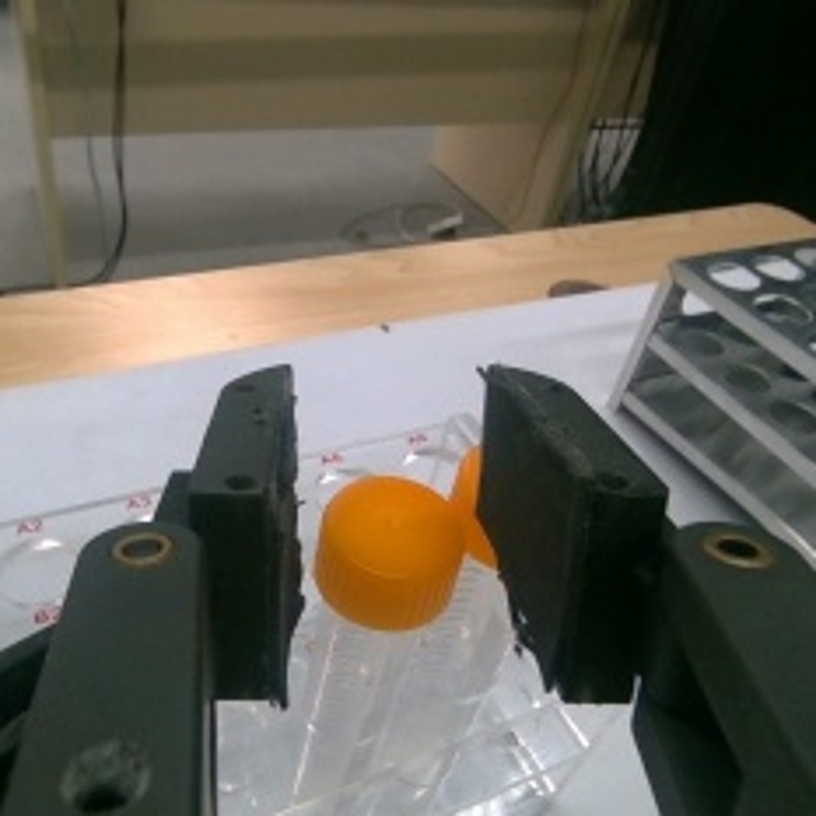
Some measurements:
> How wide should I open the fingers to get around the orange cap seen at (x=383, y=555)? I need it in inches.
That'd be about 0.8 in.
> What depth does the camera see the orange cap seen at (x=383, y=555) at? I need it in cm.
The depth is 10.4 cm.
